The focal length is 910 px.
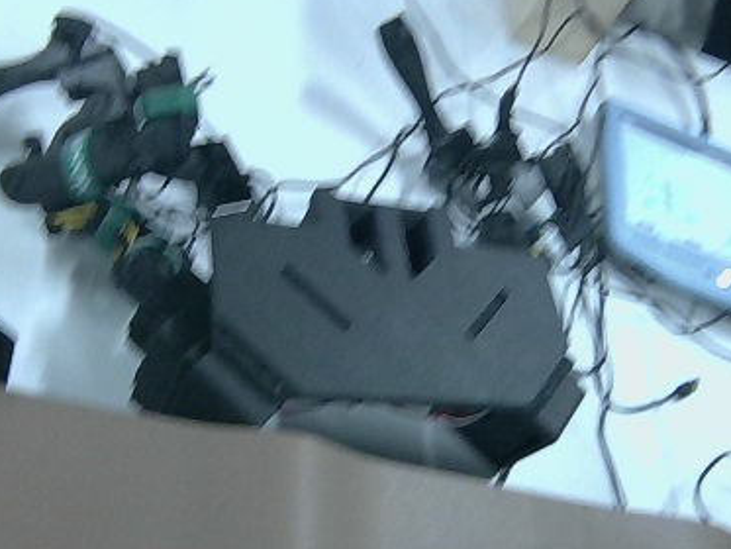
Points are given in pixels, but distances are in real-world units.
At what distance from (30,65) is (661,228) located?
59.0cm

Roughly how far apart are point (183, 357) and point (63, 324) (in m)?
0.140

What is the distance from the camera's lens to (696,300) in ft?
2.924

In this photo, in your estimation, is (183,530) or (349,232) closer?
(183,530)

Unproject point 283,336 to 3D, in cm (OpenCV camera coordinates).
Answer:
(-4.8, 3.6, 52.5)

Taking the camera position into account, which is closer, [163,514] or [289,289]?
[163,514]

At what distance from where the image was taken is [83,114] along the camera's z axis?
1.994 ft

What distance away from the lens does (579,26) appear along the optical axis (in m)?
1.006

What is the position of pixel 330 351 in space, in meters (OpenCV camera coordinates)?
(-0.021, 0.045, 0.532)

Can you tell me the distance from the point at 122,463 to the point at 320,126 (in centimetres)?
44.2

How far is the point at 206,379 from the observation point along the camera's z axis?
502 mm

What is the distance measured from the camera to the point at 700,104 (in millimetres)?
1089

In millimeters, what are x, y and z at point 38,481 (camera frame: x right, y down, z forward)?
(-160, 101, 442)

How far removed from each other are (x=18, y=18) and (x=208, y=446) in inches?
17.85

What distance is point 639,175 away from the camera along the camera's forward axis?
930 millimetres

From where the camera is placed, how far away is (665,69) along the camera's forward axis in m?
1.115

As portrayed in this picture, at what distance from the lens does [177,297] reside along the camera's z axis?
1.834 feet

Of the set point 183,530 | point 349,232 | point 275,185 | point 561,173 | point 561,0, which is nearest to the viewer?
point 183,530

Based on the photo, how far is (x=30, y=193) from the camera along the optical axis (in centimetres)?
59.3

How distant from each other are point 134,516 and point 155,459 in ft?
0.108

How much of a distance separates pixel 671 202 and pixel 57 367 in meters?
0.620

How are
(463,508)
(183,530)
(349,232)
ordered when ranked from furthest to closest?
1. (349,232)
2. (463,508)
3. (183,530)

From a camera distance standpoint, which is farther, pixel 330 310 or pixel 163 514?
pixel 330 310
